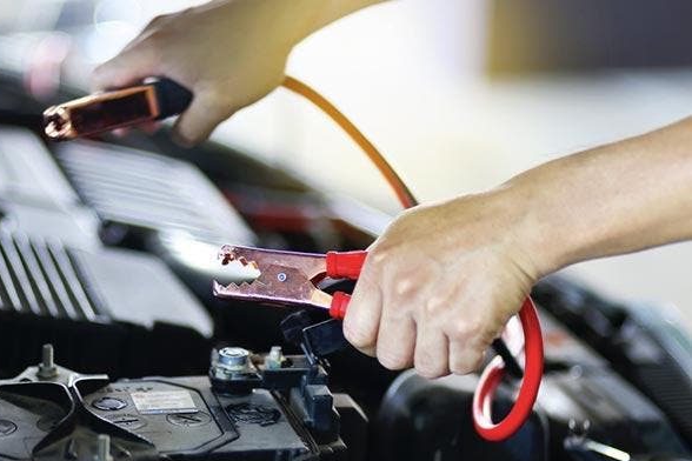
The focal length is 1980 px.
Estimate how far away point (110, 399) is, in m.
1.08
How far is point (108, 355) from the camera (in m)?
1.25
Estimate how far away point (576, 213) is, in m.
0.99
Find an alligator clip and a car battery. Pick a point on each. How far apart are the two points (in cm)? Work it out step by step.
Alligator clip: pixel (291, 276), depth ≈ 105.8 cm
Car battery: pixel (92, 448), depth ≈ 100.5 cm
Gap in the image plane ≈ 13.4 cm
Depth gap = 105.8 - 100.5 = 5.3 cm
Straight-line distance = √(gap in the image plane² + depth gap²) = √(13.4² + 5.3²) = 14.4 cm
